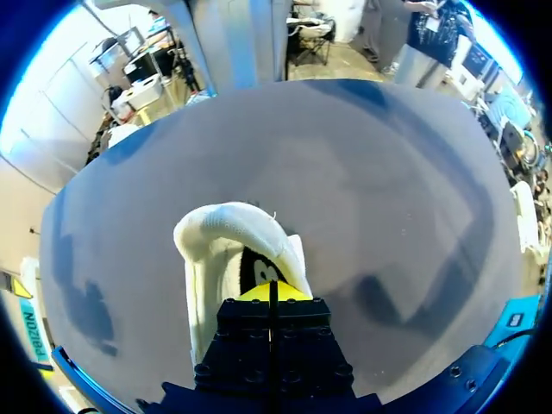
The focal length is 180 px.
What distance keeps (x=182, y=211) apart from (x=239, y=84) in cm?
52.5

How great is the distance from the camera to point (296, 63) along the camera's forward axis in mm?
1476

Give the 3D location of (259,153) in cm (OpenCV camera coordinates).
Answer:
(-1.9, -7.1, 21.8)

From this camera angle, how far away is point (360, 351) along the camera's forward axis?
0.466 ft

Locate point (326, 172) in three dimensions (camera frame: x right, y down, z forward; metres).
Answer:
(0.061, -0.045, 0.207)

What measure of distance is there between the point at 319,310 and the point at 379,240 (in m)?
0.144

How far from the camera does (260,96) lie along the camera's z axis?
254 millimetres

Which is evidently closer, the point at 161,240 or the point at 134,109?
the point at 161,240

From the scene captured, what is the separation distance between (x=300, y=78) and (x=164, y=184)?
1.704 m

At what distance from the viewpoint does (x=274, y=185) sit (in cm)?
20.4

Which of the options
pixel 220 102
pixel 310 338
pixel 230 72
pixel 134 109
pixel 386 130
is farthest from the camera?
pixel 134 109

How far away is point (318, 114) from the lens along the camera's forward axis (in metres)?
0.237

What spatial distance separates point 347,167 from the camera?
0.208 m

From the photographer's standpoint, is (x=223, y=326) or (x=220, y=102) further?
(x=220, y=102)

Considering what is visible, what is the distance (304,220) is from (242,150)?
0.383 ft

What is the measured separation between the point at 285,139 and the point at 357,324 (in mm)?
239

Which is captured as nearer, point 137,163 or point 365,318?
point 365,318

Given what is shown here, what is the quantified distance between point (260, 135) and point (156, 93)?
208.6cm

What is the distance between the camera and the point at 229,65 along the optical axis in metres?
0.419

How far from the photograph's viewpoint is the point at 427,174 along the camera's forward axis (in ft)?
0.662

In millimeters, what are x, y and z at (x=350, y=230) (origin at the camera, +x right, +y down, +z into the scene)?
(82, 21, 185)

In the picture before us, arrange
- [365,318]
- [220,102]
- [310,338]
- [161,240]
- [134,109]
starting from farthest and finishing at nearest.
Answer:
1. [134,109]
2. [220,102]
3. [161,240]
4. [365,318]
5. [310,338]

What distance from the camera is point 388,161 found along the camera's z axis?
0.209 meters
